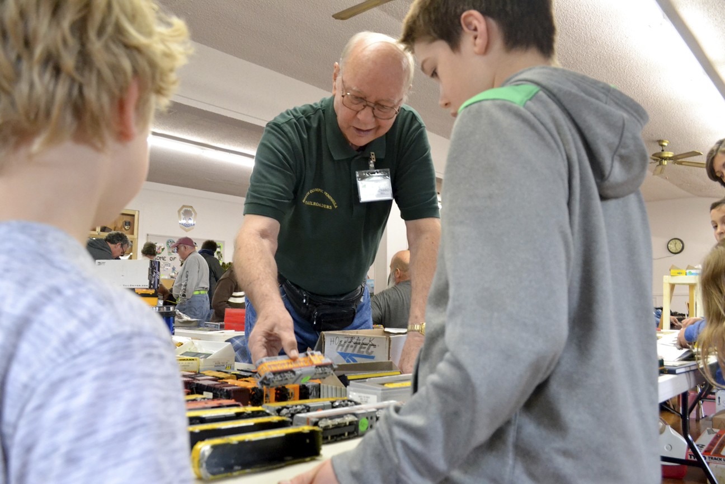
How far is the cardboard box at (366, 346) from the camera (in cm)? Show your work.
Endpoints: (316, 345), (403, 346)
True span ≈ 25.6 cm
Span in the image = √((403 - 316)² + (346 - 345)²) = 87 px
Focal length ≈ 580 px
Depth = focal length × true span / span in the image = 580 × 25.6 / 87 = 170.7 cm
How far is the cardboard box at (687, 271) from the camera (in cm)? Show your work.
Endpoints: (669, 270), (700, 270)
True span ≈ 34.2 cm
Span in the image = 700 - 669 = 31 px
Depth = focal length × true span / span in the image = 580 × 34.2 / 31 = 639.9 cm
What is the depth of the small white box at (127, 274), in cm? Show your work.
Endpoints: (97, 270), (160, 271)
True span ≈ 31.6 cm
Span in the image = √((160 - 97)² + (271 - 270)²) = 63 px
Depth = focal length × true span / span in the image = 580 × 31.6 / 63 = 290.9 cm
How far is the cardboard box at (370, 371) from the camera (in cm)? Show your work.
Endpoints: (334, 372), (397, 367)
True span ≈ 15.5 cm
Span in the image = √((397 - 334)² + (372 - 367)²) = 63 px
Depth = focal length × true span / span in the image = 580 × 15.5 / 63 = 142.7 cm
